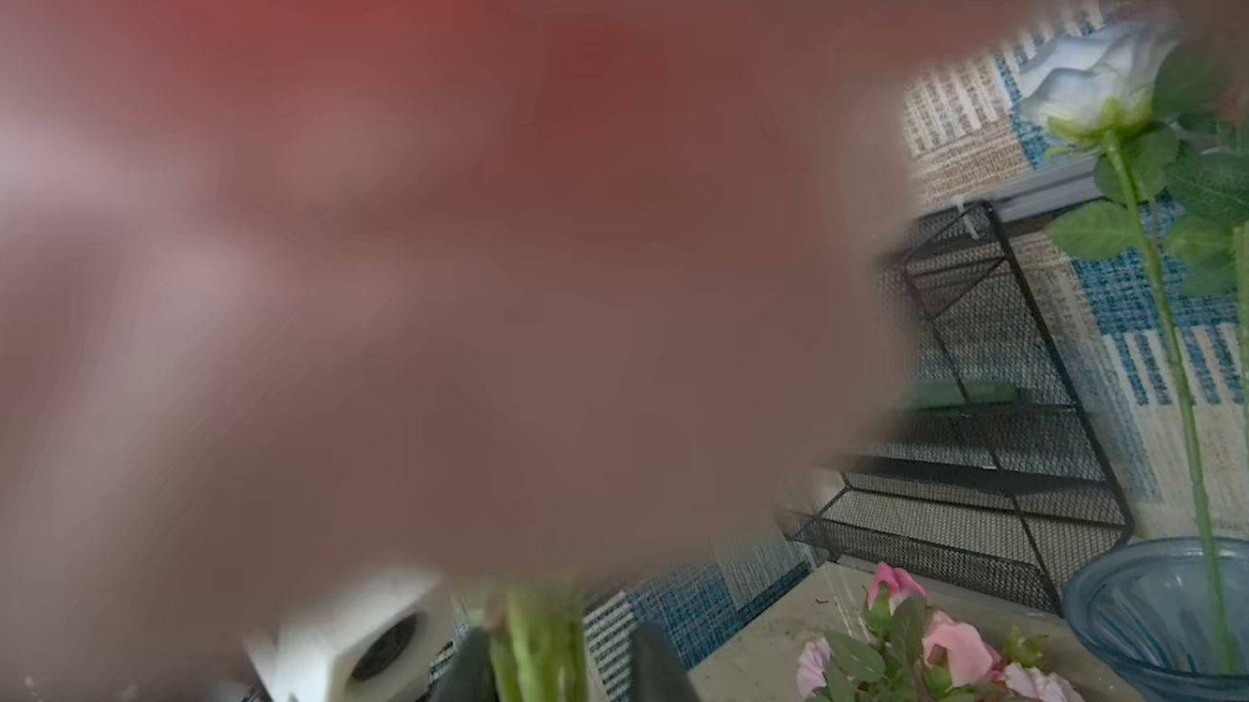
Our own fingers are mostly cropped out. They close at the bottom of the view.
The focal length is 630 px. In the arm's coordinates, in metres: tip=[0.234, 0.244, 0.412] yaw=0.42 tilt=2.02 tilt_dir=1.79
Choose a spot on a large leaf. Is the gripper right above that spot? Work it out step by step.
Large leaf: pixel (1220, 184)
Spot straight below the gripper: (576, 694)
Gap right in the image ≈ 0.343 m
Gap up in the image ≈ 0.219 m
Image right, in the arm's axes = (cos(yaw), sin(yaw)) = (cos(0.42), sin(0.42)) = (0.913, 0.408)
Image up, in the arm's axes = (-sin(yaw), cos(yaw)) = (-0.408, 0.913)
Move = gap right × image right + gap up × image up = 0.343 × (0.913, 0.408) + 0.219 × (-0.408, 0.913) = (0.224, 0.340) m
Goal = tip + move = (0.234, 0.244) + (0.224, 0.340) = (0.458, 0.584) m
Distance to move = √(0.224² + 0.340²) = 0.407 m
Lined up (within 0.02 m)? 0.407 ≥ 0.02, so no
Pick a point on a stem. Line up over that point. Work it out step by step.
Stem: pixel (1113, 148)
Spot straight below the gripper: (576, 694)
Gap right in the image ≈ 0.343 m
Gap up in the image ≈ 0.266 m
Image right, in the arm's axes = (cos(yaw), sin(yaw)) = (cos(0.42), sin(0.42)) = (0.913, 0.408)
Image up, in the arm's axes = (-sin(yaw), cos(yaw)) = (-0.408, 0.913)
Move = gap right × image right + gap up × image up = 0.343 × (0.913, 0.408) + 0.266 × (-0.408, 0.913) = (0.205, 0.383) m
Goal = tip + move = (0.234, 0.244) + (0.205, 0.383) = (0.439, 0.627) m
Distance to move = √(0.205² + 0.383²) = 0.434 m
Lined up before moving (within 0.02 m)? 0.434 ≥ 0.02, so no
